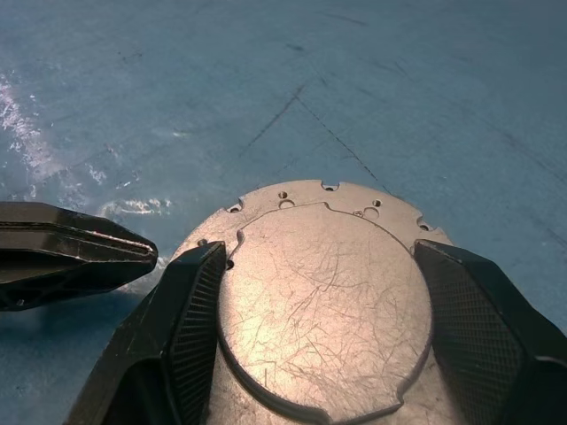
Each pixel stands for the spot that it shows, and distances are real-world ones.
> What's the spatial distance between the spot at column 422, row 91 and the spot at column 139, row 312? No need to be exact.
About 22 cm apart.
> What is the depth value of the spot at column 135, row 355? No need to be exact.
Roughly 6 cm.
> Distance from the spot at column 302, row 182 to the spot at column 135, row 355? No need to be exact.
They're about 8 cm apart.
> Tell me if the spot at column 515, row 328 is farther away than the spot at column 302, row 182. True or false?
False
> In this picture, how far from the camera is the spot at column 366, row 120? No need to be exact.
Approximately 21 cm.
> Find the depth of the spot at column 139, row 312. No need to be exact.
It's about 7 cm away.
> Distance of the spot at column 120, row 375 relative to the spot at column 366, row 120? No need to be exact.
~19 cm
